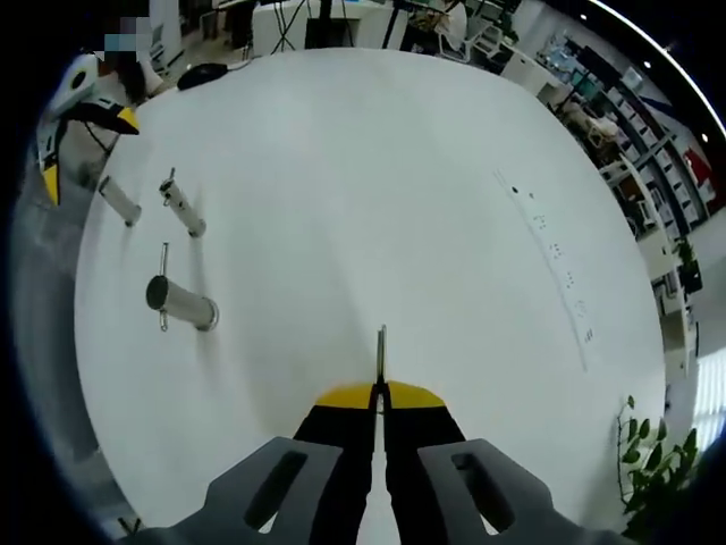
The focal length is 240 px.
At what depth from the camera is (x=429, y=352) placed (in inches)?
6.90

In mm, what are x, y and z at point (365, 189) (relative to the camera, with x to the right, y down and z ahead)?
(-8, -83, 214)

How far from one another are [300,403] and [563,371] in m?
0.268

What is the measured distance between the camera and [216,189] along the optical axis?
0.608 ft

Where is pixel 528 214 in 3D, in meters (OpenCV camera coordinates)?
(0.196, -0.082, 0.256)

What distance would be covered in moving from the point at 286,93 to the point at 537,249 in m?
0.394

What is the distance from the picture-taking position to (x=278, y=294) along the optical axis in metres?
0.167

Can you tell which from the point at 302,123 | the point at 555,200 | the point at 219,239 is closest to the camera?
the point at 219,239

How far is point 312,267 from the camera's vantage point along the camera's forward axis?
0.180 m

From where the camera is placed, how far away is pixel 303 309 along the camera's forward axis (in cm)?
16.8

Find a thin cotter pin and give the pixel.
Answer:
(380, 350)

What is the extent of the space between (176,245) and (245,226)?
73 millimetres

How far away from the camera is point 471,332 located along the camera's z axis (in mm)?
188

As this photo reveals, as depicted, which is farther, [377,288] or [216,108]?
[216,108]

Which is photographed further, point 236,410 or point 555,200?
point 555,200

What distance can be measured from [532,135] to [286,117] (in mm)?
473

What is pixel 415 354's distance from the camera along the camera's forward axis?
173 mm

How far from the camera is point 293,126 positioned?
229mm
